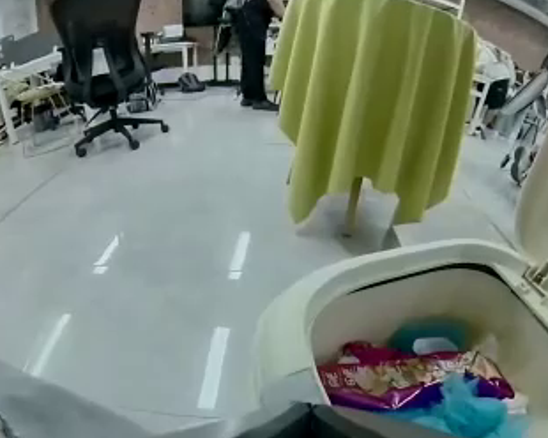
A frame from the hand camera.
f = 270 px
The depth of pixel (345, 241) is 35.0 inches.
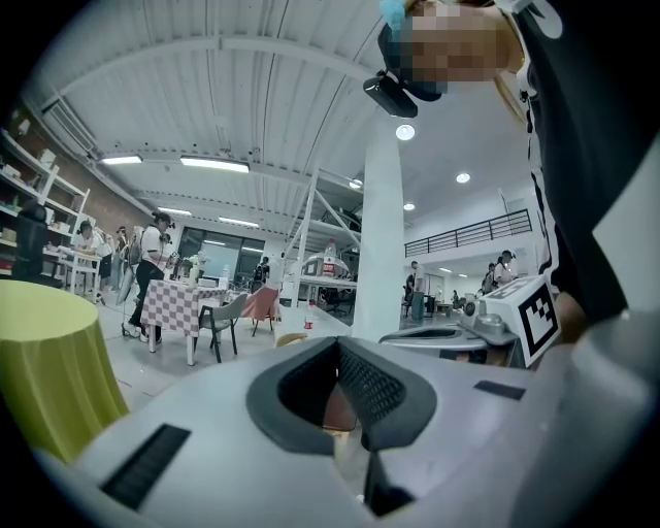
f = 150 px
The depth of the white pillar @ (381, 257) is 40.1 inches.
